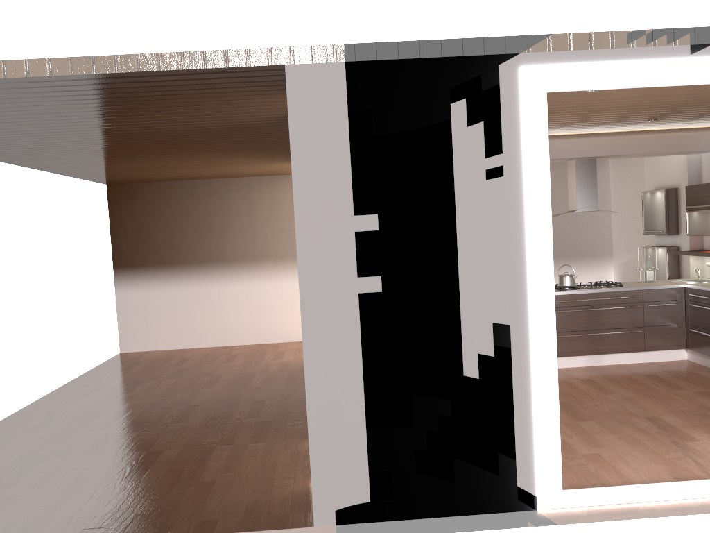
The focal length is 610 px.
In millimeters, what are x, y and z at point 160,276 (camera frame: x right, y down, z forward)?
(-3122, 161, 9869)

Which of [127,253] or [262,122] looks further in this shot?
[127,253]

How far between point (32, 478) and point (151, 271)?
5.46 meters

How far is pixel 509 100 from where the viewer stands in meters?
3.55

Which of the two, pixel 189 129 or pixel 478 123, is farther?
pixel 189 129

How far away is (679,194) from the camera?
782 centimetres

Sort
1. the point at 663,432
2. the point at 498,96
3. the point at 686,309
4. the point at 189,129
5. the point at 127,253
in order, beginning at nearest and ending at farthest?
the point at 498,96 < the point at 663,432 < the point at 189,129 < the point at 686,309 < the point at 127,253

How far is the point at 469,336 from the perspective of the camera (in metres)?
3.62

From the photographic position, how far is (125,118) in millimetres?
4728

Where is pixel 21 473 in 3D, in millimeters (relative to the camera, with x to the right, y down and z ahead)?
(-2606, 1615, 4799)

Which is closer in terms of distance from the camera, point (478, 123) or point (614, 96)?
point (478, 123)

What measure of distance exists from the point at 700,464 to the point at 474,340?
200cm

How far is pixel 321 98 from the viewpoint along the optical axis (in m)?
3.51

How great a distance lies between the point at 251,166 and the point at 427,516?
582 cm

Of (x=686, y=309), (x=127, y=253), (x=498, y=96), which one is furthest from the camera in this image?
(x=127, y=253)

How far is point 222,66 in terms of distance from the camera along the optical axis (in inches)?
137

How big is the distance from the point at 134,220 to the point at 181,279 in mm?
1194

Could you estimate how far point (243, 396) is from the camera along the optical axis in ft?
22.1

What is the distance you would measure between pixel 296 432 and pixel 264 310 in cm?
471

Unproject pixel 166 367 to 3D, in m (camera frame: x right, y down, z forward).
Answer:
(-2.63, 1.40, 8.55)

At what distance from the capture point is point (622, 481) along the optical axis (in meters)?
4.02

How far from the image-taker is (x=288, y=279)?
995 centimetres

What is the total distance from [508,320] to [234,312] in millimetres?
6951
